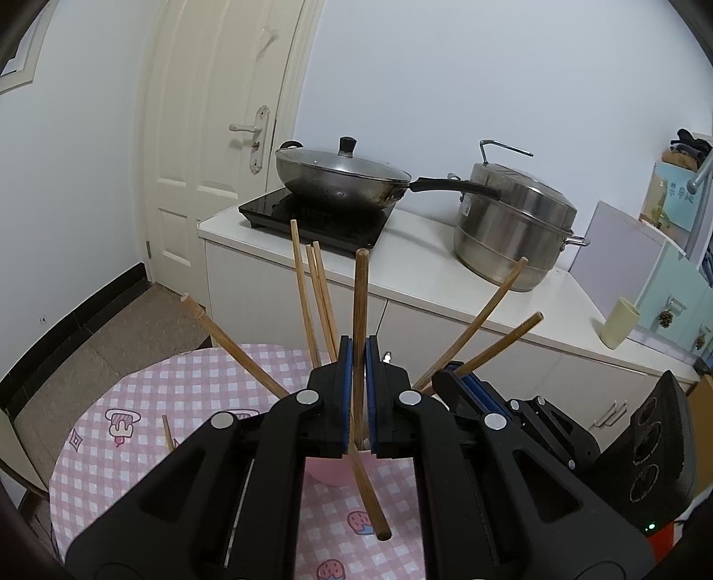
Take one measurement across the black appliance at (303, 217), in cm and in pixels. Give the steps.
Real size ≈ 28.5 cm
Opposite edges: (238, 207), (381, 231)
Size in the image = √((381 - 238)² + (231 - 207)²) = 145 px
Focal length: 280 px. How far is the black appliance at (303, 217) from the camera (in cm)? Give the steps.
Depth = focal length · real size / size in the image = 280 · 28.5 / 145 = 55.0 cm
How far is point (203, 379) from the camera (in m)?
0.290
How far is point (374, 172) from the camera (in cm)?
52.9
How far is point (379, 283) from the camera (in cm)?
45.1
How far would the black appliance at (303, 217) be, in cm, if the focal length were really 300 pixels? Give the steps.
Depth = focal length · real size / size in the image = 300 · 28.5 / 145 = 59.0 cm
